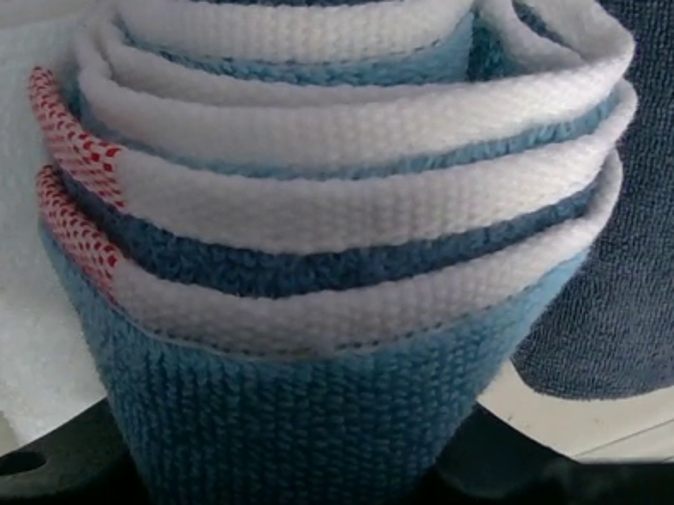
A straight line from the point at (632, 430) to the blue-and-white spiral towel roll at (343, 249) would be 264 millimeters long.
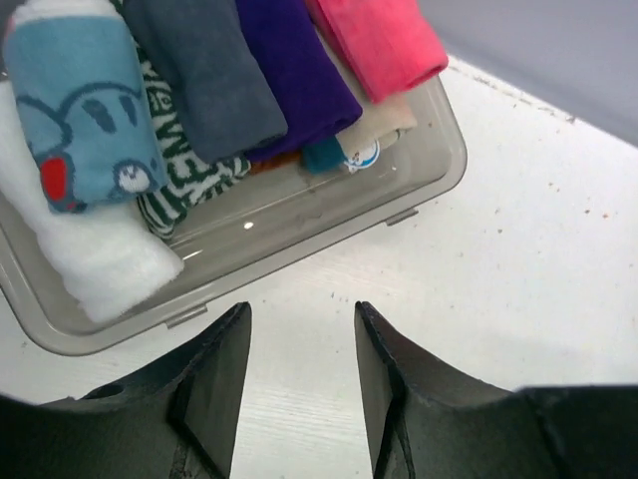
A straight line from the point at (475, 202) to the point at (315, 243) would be 226 millimeters long.
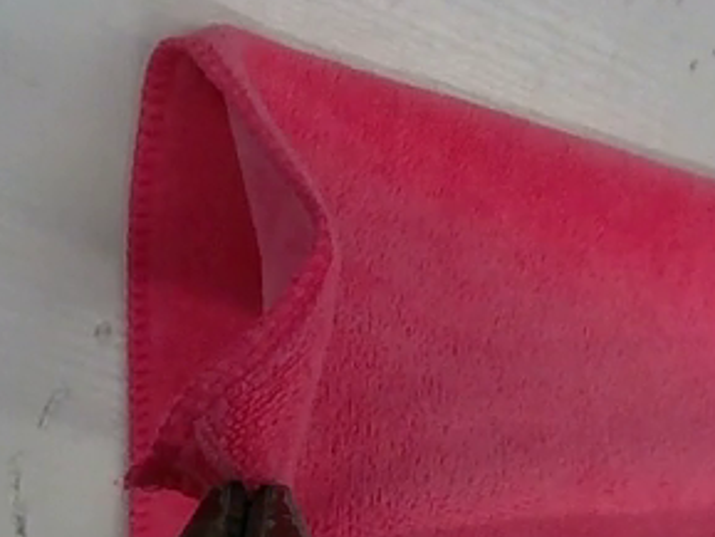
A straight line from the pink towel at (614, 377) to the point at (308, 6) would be 126 millimeters long.
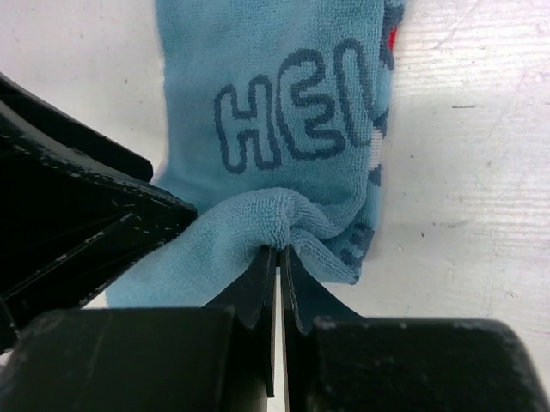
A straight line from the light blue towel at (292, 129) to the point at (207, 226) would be 65 millimeters long.
